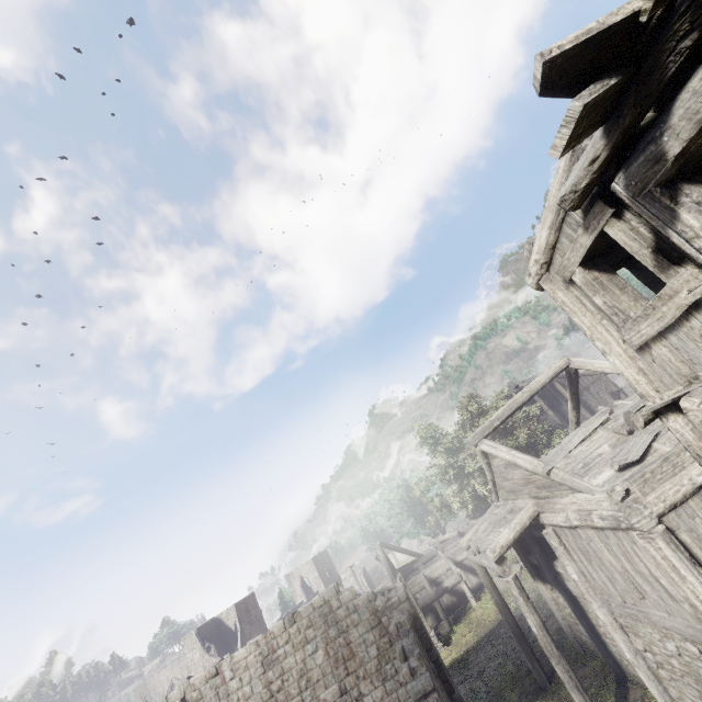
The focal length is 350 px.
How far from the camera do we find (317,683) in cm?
1389

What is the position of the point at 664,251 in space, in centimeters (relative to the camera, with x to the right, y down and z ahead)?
(357, -113, 400)

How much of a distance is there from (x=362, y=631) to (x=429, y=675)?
13.0ft

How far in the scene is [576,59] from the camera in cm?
290

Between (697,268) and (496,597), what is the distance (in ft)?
51.8

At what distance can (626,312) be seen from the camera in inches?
186

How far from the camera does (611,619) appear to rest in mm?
10375

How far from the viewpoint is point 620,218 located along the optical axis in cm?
424

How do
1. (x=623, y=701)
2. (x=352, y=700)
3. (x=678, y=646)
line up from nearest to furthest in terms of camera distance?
(x=678, y=646)
(x=623, y=701)
(x=352, y=700)

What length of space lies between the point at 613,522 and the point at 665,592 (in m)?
1.64

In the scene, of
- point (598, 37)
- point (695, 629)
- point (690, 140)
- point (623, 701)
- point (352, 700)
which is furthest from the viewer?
point (352, 700)

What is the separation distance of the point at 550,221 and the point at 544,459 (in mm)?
7658

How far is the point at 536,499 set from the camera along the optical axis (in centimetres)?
1181

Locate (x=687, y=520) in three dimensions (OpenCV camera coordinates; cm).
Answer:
(718, 362, 749)

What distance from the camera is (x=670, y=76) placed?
2.98 m

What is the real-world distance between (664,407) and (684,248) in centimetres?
240

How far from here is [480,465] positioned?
2306cm

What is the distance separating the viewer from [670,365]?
4543 mm

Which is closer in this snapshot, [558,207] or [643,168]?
[643,168]

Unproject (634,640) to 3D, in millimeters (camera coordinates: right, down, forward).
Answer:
(7983, 8138, 9883)

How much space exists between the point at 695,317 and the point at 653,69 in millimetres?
2656

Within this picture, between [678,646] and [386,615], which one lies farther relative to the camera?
[386,615]

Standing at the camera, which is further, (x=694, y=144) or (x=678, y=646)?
(x=678, y=646)
